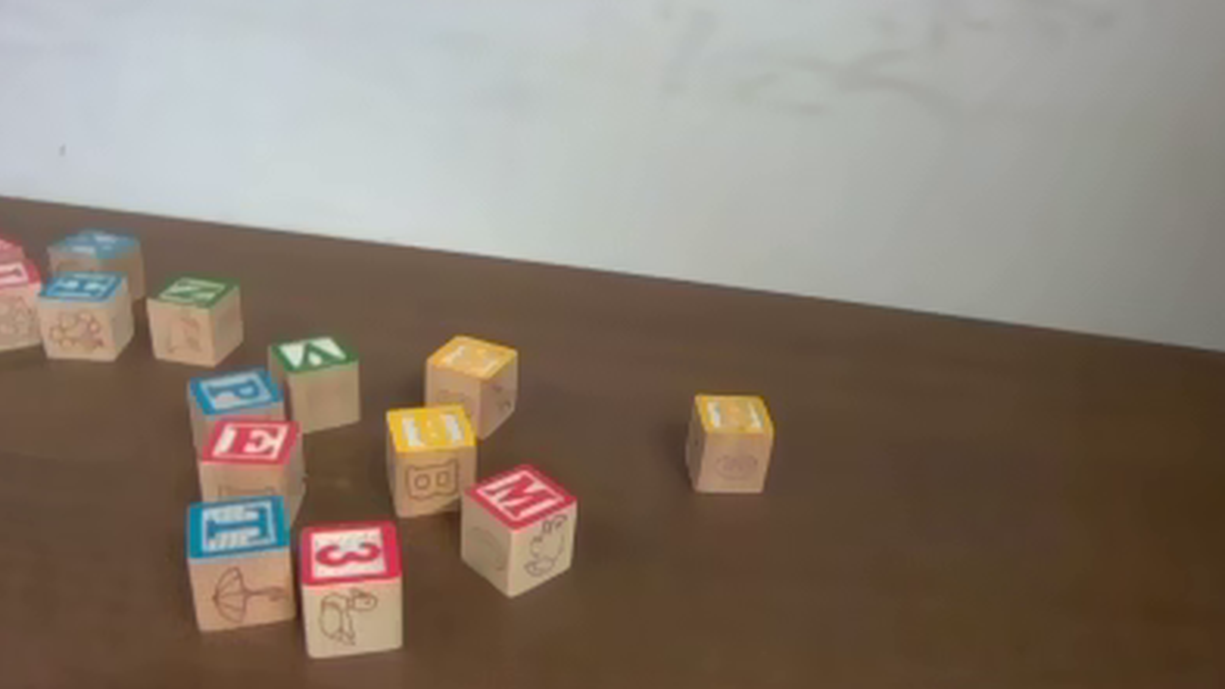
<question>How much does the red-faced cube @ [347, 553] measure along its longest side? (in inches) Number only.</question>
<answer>1.6</answer>
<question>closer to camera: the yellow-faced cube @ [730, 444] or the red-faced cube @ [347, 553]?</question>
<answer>red-faced cube</answer>
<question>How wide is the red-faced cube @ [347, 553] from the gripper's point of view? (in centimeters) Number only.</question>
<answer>2.9</answer>
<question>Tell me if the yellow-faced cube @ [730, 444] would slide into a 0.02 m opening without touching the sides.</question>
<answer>nope</answer>
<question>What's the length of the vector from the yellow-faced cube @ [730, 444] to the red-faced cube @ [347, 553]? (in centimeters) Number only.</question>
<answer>16.6</answer>
